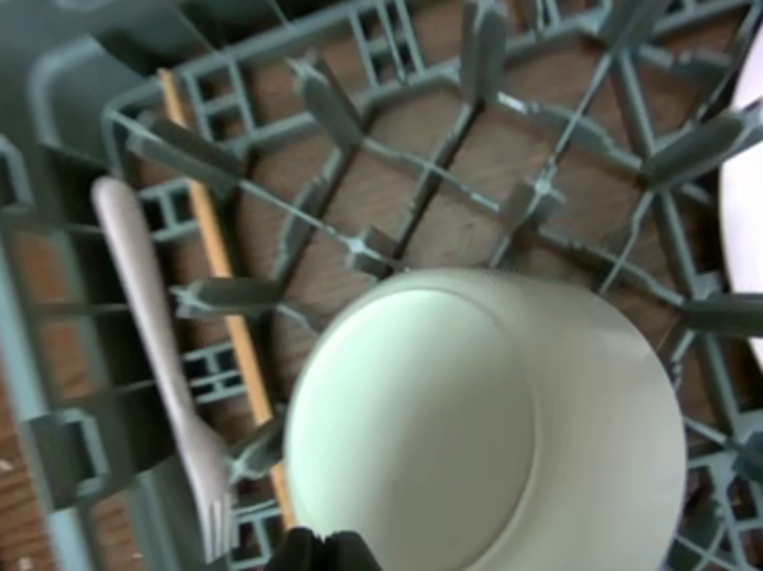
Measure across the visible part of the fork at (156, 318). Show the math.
True size ~ 15.8 cm
Opposite edges: (113, 178), (229, 549)
Size in pixels = sqrt((229 - 113)**2 + (549 - 178)**2) = 389 px
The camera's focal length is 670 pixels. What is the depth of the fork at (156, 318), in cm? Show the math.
Depth = focal length * true size / size in pixels = 670 * 15.8 / 389 = 27.2 cm
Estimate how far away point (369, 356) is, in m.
0.181
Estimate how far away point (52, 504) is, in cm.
20.3
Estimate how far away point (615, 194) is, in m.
0.258
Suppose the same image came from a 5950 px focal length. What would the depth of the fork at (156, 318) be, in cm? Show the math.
Depth = focal length * true size / size in pixels = 5950 * 15.8 / 389 = 241.7 cm
